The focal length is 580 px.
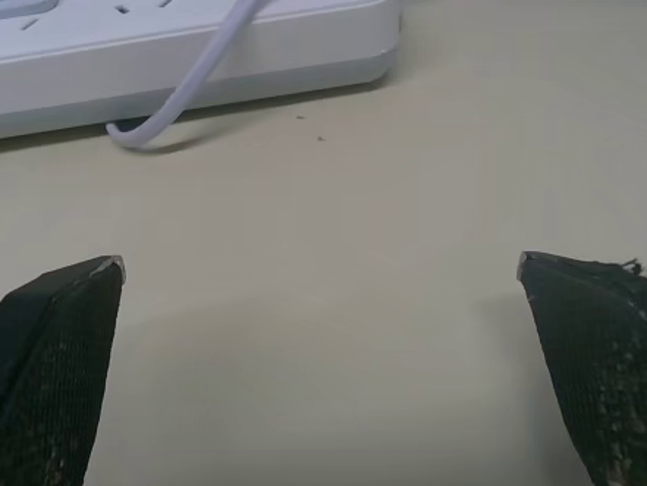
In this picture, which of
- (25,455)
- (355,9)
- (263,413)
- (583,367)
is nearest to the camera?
(25,455)

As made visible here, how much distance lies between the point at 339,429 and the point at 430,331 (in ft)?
0.090

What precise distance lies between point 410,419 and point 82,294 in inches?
2.44

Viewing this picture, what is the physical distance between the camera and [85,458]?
3.13 inches

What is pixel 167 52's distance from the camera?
0.167m

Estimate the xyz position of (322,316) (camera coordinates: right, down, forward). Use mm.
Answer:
(0, 15, 123)

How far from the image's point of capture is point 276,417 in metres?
0.106

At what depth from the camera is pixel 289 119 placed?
0.181m

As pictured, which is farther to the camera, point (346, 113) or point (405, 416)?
point (346, 113)

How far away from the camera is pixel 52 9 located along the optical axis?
17.6 centimetres

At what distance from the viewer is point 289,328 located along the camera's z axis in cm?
12.0

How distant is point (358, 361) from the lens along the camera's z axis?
0.116 meters

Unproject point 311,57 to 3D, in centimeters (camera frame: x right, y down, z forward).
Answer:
(-0.4, -5.7, 17.7)

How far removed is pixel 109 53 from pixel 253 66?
0.043 m

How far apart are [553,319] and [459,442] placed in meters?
0.028

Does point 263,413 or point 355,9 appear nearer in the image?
point 263,413

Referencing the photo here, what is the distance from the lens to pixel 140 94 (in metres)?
0.174

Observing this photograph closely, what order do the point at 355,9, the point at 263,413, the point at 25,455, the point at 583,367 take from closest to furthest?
the point at 25,455 → the point at 583,367 → the point at 263,413 → the point at 355,9

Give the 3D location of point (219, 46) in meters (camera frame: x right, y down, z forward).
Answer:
(-0.029, -0.056, 0.159)

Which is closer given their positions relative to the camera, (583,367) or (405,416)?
(583,367)

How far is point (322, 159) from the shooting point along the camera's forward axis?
168mm

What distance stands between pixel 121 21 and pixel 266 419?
0.128 meters

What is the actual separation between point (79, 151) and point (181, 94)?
4.2cm
